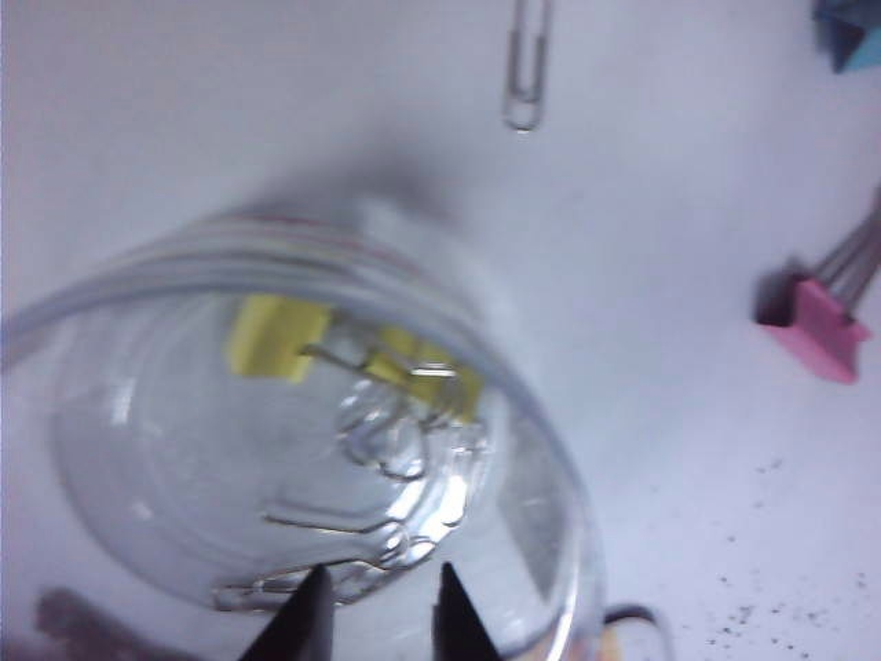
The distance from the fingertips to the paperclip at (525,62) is 10.4 cm.
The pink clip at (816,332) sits 11.5 cm from the gripper's fingertips.
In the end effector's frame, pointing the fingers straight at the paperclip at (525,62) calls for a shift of 2.3 cm right and 6.0 cm up.
